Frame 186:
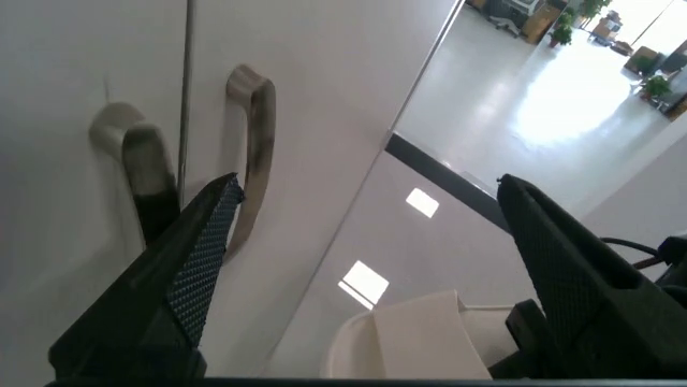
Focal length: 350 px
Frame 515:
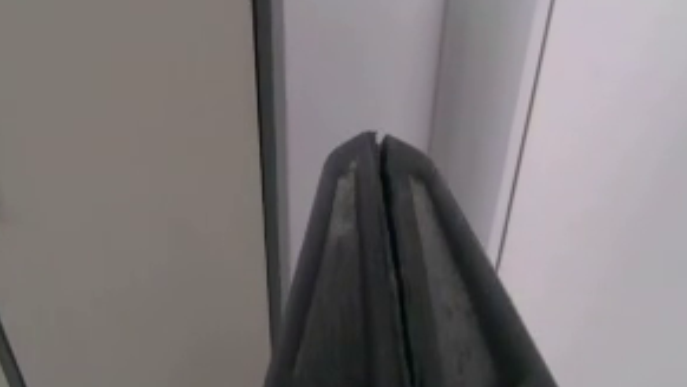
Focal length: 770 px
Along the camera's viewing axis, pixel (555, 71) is 59.8 centimeters out.
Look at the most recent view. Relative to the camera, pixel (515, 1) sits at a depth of 60.7 centimeters.
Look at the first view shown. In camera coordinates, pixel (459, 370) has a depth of 25.6 centimeters.
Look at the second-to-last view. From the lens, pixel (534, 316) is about 29.4 centimeters away.
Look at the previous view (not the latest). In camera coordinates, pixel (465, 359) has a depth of 26.0 centimeters.
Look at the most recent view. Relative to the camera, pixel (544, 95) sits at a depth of 61.0 centimeters.
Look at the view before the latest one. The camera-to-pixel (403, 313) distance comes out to 29.6 centimeters.
